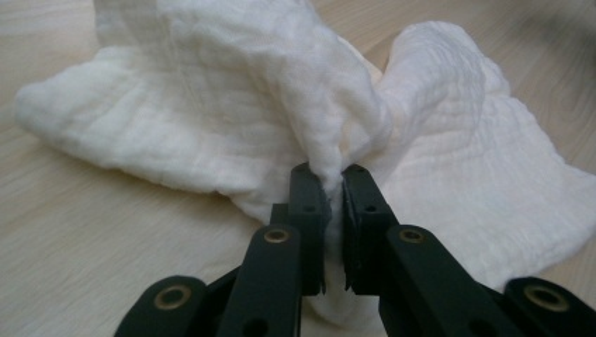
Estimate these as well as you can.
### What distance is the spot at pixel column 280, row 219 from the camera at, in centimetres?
Depth: 7.8cm.

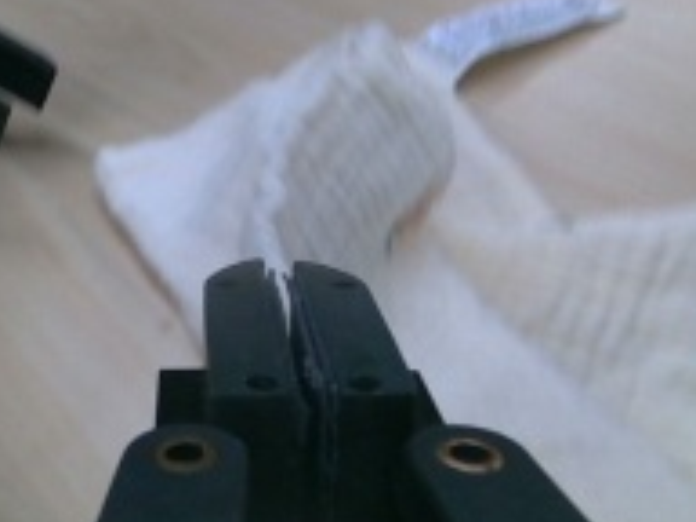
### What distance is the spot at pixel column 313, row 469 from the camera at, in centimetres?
Depth: 8.1cm.

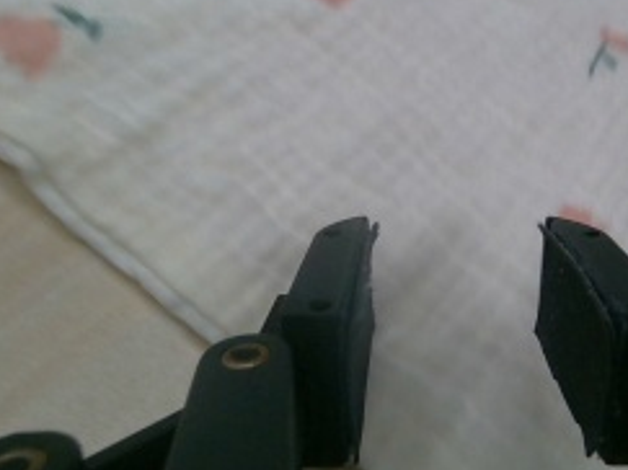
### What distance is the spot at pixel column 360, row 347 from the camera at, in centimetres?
Depth: 8.2cm.

